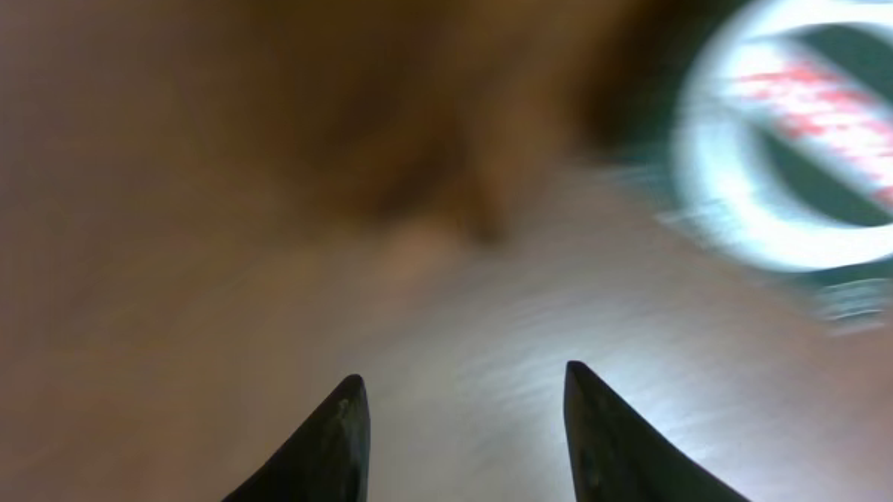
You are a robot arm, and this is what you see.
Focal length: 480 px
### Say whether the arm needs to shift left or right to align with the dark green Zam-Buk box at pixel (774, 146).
Right.

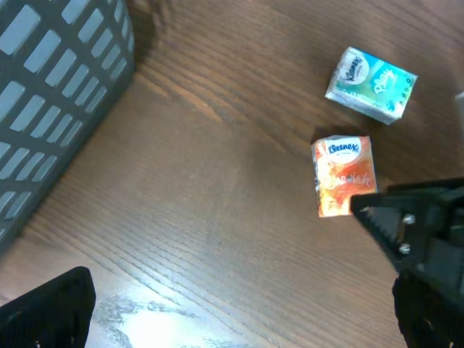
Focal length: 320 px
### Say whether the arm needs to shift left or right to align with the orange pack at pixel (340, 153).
Right.

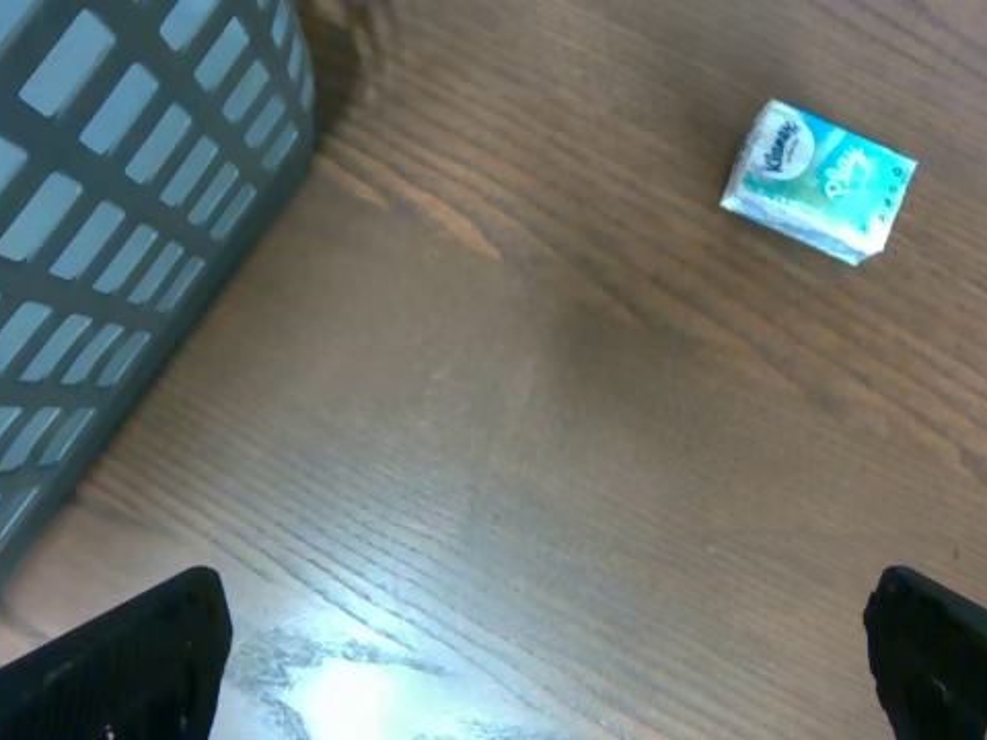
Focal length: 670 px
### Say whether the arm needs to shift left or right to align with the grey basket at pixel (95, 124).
Left.

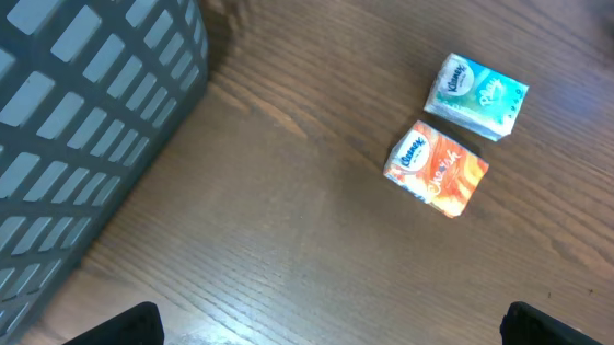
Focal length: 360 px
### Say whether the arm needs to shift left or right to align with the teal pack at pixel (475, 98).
Right.

